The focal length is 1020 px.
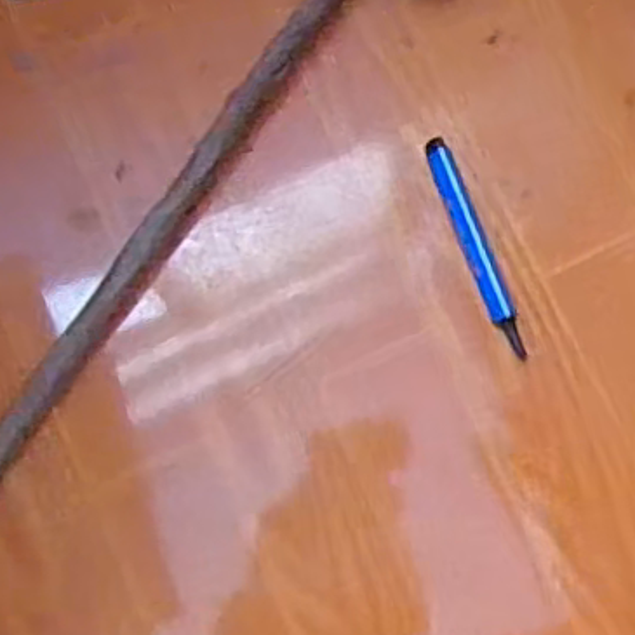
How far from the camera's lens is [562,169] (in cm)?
51.1

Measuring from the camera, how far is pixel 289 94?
0.510 metres

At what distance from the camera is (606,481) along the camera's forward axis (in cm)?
48.5

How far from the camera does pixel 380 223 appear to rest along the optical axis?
50.4cm

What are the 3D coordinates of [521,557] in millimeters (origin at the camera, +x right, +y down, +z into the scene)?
(96, 113, 484)

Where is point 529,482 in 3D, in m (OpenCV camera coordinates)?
(0.101, 0.078, 0.486)

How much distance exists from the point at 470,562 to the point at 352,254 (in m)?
0.158

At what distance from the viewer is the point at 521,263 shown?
1.647 feet

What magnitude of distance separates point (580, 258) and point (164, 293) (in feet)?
0.670

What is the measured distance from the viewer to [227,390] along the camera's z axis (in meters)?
0.492

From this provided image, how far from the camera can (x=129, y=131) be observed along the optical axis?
517mm

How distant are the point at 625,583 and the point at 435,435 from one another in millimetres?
111

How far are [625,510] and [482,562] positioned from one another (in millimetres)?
71

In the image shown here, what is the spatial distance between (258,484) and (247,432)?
0.084ft

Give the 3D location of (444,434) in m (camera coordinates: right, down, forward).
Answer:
(0.061, 0.056, 0.492)

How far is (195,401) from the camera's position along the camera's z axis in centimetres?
49.0

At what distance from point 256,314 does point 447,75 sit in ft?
0.507

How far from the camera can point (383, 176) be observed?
1.662ft
